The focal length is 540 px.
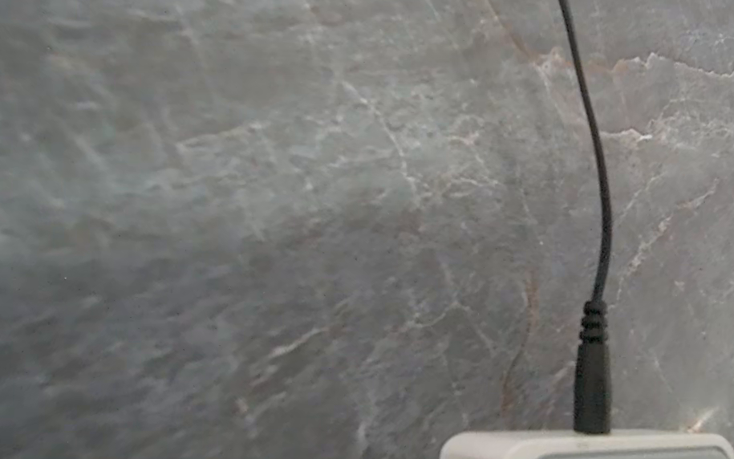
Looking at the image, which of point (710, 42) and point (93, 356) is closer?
point (93, 356)

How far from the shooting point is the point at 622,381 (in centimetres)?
12.3

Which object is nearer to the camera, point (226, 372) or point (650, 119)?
point (226, 372)

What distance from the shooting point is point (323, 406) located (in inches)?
3.88

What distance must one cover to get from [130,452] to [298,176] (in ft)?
0.155

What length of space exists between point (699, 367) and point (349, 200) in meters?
0.109

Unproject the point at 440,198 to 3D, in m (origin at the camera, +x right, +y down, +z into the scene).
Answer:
(0.016, -0.006, 0.115)

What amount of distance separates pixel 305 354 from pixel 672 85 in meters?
0.133

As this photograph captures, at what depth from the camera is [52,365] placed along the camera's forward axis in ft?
0.290

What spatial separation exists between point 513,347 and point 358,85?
0.194 feet

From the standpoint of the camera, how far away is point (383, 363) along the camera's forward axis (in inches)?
4.07

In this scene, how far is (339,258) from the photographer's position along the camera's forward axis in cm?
10.5

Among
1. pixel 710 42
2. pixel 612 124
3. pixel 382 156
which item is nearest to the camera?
pixel 382 156

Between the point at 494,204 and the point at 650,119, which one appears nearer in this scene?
the point at 494,204

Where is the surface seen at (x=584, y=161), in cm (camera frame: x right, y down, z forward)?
(5.6, -1.7, 13.3)

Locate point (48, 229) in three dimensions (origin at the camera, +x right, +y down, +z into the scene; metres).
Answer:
(-0.041, 0.001, 0.092)

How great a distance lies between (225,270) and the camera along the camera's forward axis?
0.322ft

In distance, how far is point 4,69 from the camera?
0.310 feet

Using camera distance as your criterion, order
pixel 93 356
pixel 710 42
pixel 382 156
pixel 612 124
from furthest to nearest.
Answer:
1. pixel 710 42
2. pixel 612 124
3. pixel 382 156
4. pixel 93 356

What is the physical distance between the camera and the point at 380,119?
11.4cm

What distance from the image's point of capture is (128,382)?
9.1cm

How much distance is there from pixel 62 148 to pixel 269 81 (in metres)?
0.031

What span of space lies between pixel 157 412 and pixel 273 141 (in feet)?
0.146
